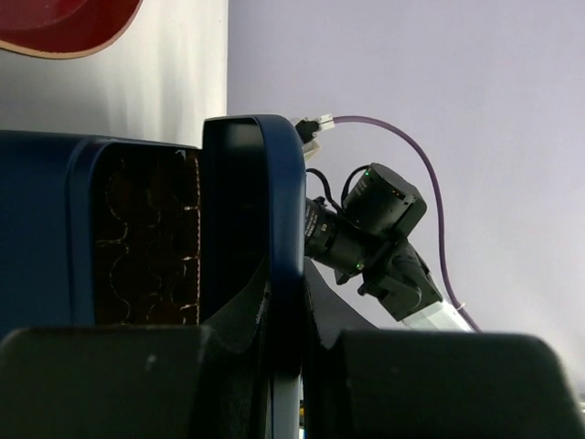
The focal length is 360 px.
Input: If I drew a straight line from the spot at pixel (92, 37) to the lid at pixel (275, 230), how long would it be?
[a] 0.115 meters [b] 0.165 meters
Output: [b]
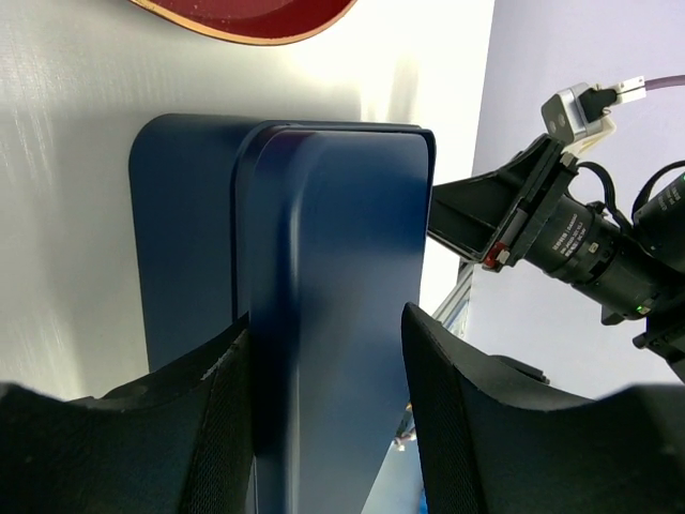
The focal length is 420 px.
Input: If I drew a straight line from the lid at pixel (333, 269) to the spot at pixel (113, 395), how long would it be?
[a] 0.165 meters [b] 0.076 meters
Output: [b]
